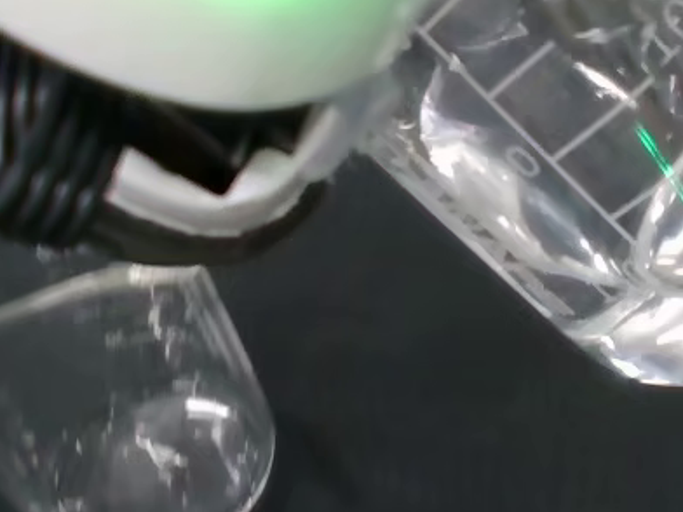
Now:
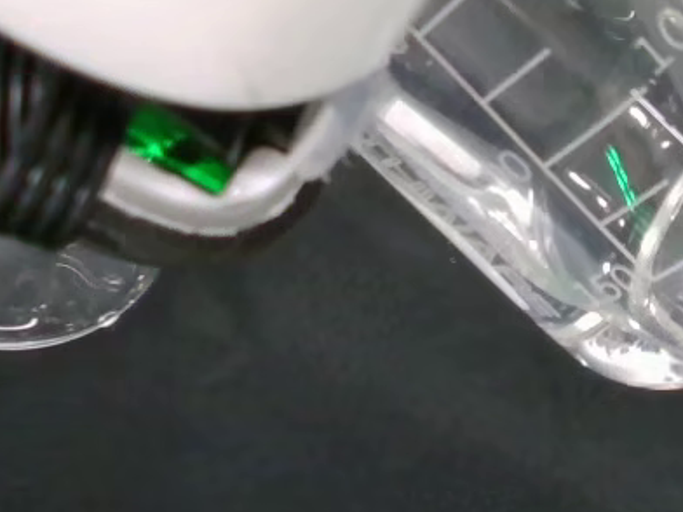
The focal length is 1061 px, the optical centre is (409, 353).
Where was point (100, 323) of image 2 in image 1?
out of view
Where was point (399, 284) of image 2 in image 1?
[479, 431]
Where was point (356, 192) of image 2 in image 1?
[427, 366]
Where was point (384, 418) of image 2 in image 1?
out of view
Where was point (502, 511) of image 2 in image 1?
out of view
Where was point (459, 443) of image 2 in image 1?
out of view
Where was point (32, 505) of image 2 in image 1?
out of view
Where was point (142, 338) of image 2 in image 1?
out of view
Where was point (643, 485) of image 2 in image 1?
out of view
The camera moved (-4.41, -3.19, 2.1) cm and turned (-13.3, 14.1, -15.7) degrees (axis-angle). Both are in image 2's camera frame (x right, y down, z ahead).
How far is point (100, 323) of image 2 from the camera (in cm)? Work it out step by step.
In image 1: out of view, so can't triangulate
Depth ≈ 23.0 cm
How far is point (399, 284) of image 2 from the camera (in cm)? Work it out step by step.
In image 1: (479, 431)
Lens distortion: small
Without the rotation = (479, 431) rotated by (13.3, -14.1, 15.7) degrees = (227, 164)
Parallax in x = 227 - 399 = -172 px
Pixels from centre = 227 - 409 = -182 px
Depth = (focal length · move right - pixels from centre · move ahead) / parallax = (1061 · (-4.41) - (-182) · 2.1) / (-172) = (-4679.01 - (-382.2)) / (-172) = -4296.81 / (-172) = 25.0 cm
